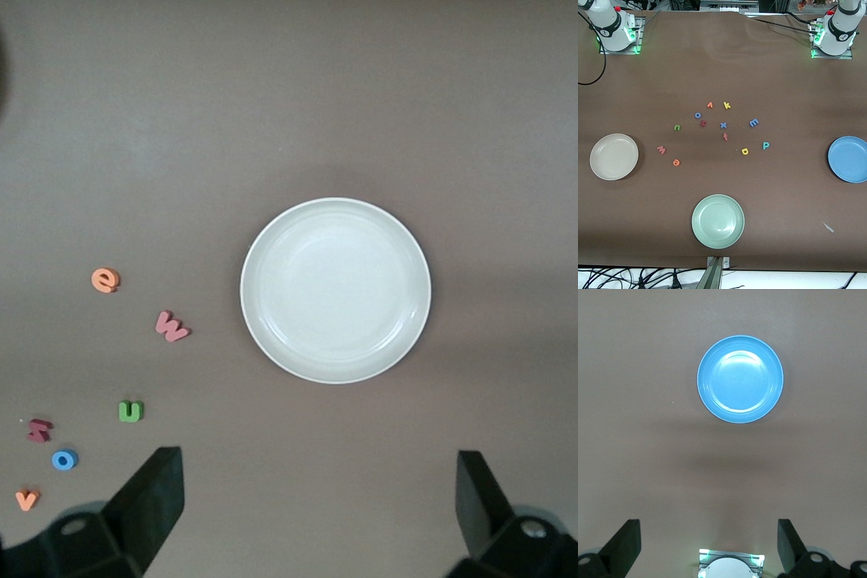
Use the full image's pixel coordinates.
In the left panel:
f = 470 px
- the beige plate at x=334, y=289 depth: 19.9 in
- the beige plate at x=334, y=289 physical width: 7.9 in
